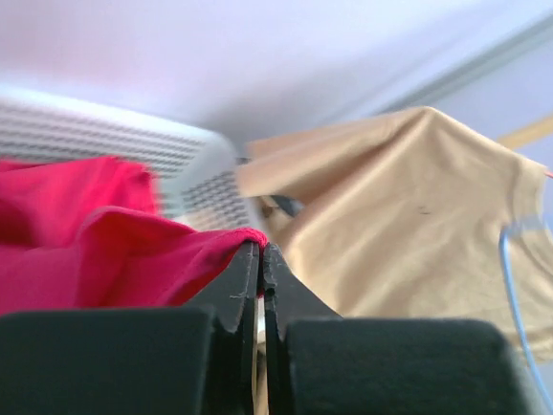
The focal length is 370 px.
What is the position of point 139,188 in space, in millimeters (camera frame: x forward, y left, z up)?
(425, 158, 21)

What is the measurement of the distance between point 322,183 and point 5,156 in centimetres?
33.4

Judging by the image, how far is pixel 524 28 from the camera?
64.2 centimetres

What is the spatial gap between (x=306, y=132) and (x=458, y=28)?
1.043 ft

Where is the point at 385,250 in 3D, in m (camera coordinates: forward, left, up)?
(0.490, -0.142, -0.055)

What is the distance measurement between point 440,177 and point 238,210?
253mm

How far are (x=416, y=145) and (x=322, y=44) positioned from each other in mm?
167

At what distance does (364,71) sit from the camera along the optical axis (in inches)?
22.51

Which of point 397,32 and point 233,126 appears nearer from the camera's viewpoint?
point 397,32

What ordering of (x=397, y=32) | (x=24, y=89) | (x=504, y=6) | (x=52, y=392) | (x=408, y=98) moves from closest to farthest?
(x=52, y=392)
(x=24, y=89)
(x=397, y=32)
(x=504, y=6)
(x=408, y=98)

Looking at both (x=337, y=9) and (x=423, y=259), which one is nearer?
(x=337, y=9)

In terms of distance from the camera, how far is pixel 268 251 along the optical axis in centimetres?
12.8

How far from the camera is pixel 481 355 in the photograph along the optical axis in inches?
1.30

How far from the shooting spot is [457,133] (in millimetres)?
377

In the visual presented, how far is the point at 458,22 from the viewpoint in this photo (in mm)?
532

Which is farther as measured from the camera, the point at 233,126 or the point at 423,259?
the point at 233,126

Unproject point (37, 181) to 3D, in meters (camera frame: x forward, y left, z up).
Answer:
(0.334, 0.219, 0.024)

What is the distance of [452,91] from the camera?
728mm

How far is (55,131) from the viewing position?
1.158 feet

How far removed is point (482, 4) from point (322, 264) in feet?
1.39

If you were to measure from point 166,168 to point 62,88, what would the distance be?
18.4cm

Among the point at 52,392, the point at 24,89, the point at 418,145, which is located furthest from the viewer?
the point at 418,145

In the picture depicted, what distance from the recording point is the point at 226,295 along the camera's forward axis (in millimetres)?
91
